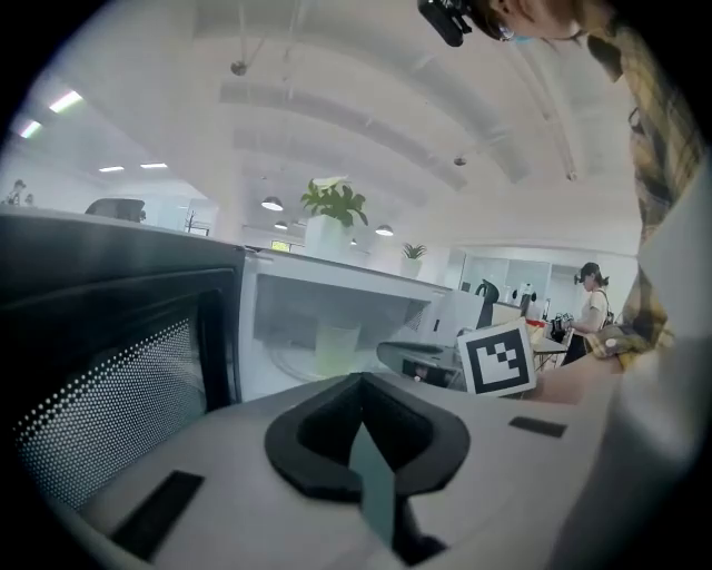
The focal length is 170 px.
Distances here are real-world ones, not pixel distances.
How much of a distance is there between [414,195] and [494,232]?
2127 millimetres

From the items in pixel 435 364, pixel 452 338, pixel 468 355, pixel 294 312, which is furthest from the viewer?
pixel 294 312

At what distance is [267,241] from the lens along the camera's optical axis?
5.09 m

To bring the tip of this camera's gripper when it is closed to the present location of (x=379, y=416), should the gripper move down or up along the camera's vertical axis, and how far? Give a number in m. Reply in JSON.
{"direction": "down", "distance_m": 0.018}

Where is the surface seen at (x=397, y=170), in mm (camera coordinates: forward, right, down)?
(3246, 878, -2598)

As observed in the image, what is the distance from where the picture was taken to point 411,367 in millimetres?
188

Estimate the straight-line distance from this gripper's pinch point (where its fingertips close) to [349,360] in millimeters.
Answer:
194

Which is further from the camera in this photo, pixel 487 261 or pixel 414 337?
pixel 487 261

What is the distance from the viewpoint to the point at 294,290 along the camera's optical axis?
1.518 feet

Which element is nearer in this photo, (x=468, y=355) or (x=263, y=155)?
(x=468, y=355)

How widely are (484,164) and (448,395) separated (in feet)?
13.26

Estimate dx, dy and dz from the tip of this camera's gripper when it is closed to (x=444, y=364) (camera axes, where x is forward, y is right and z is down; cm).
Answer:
(5.5, 8.8, 3.2)

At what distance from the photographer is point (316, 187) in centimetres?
24.1

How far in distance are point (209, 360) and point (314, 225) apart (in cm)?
22.8

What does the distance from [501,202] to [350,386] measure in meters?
4.58

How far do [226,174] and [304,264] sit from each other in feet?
17.06

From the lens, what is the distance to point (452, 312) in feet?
0.95

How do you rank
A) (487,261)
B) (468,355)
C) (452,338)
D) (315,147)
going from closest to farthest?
(468,355)
(452,338)
(315,147)
(487,261)

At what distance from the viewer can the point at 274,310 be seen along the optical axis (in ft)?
1.42

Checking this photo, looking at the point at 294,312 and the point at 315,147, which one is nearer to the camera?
the point at 294,312

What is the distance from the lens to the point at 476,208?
3232 millimetres

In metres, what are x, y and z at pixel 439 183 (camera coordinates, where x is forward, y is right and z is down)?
(3.273, 1.877, -2.403)

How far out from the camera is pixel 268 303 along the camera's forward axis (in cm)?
40.9

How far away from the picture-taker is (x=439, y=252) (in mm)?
4335

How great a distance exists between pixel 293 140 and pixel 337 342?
4.21 metres

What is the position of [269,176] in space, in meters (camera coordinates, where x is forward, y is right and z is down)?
(3.711, -2.363, -2.979)

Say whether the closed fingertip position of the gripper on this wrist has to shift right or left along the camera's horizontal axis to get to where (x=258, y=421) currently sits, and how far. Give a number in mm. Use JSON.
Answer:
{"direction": "left", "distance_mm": 45}
